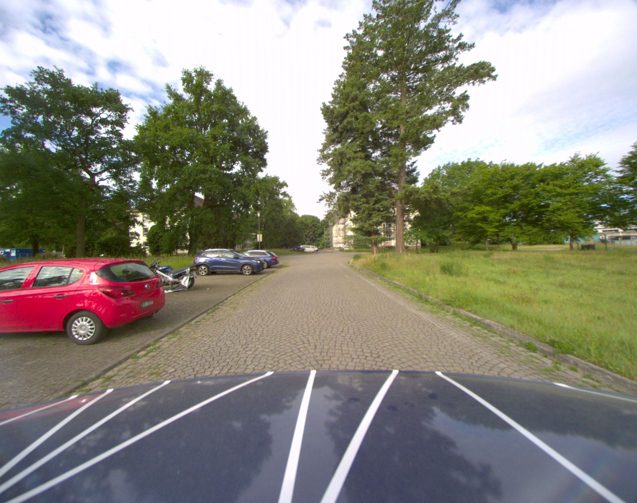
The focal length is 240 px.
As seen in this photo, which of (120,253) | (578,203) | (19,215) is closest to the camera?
(19,215)

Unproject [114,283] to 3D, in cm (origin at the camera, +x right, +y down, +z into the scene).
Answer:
(-380, 59, 445)

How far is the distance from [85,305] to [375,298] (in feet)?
23.1

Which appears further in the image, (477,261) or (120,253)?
(120,253)

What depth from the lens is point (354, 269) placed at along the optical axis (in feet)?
58.2

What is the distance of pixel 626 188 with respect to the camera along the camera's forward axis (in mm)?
19881

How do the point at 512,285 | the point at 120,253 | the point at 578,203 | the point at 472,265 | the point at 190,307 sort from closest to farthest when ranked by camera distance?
the point at 190,307
the point at 512,285
the point at 472,265
the point at 578,203
the point at 120,253

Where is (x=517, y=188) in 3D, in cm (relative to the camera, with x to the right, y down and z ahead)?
(2293, -724, 2855)

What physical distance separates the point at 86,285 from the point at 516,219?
4227cm

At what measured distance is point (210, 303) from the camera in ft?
25.4

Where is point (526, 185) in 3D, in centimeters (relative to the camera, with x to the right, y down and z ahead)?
(2767, -874, 3285)

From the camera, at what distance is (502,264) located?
14751mm

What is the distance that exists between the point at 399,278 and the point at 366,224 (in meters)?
16.3

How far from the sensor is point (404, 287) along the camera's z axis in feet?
30.8

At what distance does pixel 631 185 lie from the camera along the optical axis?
64.2 ft

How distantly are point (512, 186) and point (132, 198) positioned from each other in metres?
40.3

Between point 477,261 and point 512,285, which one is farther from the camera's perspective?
point 477,261

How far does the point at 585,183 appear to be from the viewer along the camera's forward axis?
24716mm

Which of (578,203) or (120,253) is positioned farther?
(120,253)

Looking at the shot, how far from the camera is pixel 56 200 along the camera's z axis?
20368 mm

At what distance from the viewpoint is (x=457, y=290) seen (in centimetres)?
770

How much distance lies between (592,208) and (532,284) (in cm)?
2589

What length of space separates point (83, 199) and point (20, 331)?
23031 mm
